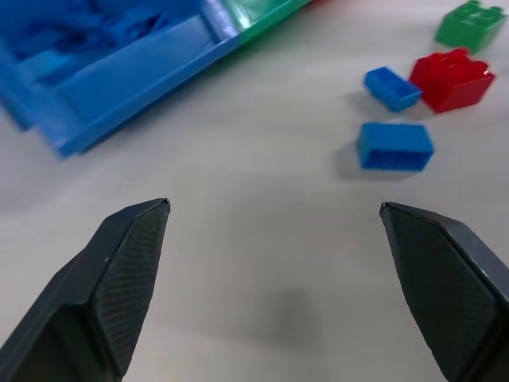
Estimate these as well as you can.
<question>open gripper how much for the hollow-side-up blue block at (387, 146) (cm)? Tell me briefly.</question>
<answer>Around 2.5 cm, I'd say.</answer>
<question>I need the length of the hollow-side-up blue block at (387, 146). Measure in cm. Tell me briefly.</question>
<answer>close to 3.7 cm</answer>
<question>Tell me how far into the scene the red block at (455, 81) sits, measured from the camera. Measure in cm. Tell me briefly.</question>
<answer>18.5 cm from the camera.</answer>
